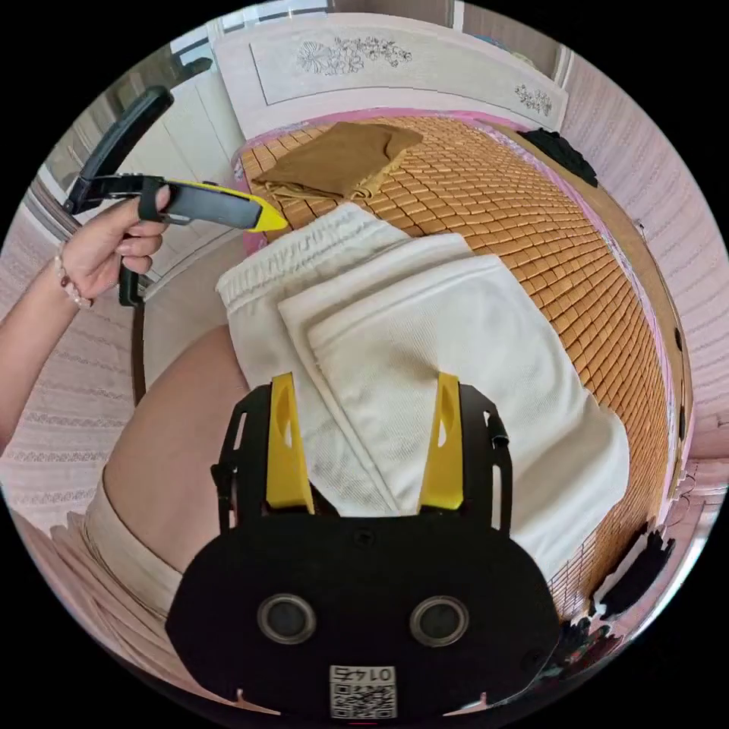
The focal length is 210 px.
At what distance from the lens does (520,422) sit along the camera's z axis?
14.8 cm
